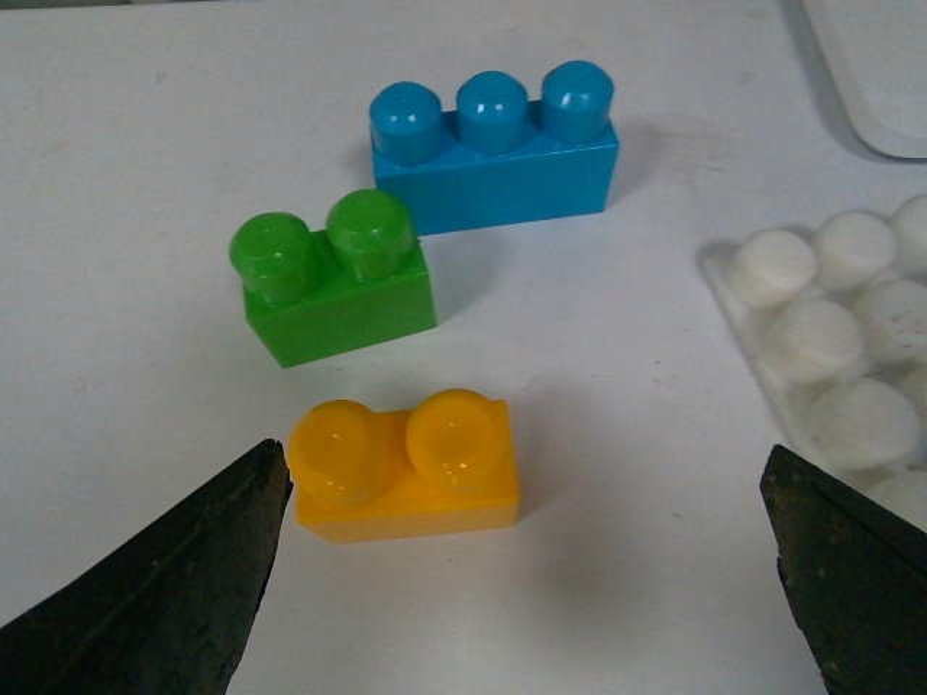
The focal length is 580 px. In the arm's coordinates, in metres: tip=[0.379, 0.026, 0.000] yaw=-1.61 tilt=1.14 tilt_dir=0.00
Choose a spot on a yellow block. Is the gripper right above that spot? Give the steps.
Yellow block: pixel (429, 469)
Going straight down, the gripper lands at: (515, 596)
Offset right in the image ≈ -0.022 m
Offset up in the image ≈ 0.017 m
Image right, in the arm's axes = (cos(yaw), sin(yaw)) = (cos(-1.61), sin(-1.61)) = (-0.039, -0.999)
Image up, in the arm's axes = (-sin(yaw), cos(yaw)) = (0.999, -0.039)
Move = offset right × image right + offset up × image up = -0.022 × (-0.039, -0.999) + 0.017 × (0.999, -0.039) = (0.018, 0.021) m
Goal = tip + move = (0.379, 0.026) + (0.018, 0.021) = (0.397, 0.047) m
Length of the move = √(0.018² + 0.021²) = 0.028 m
Lined up (within 0.02 m)? 0.028 ≥ 0.02, so no
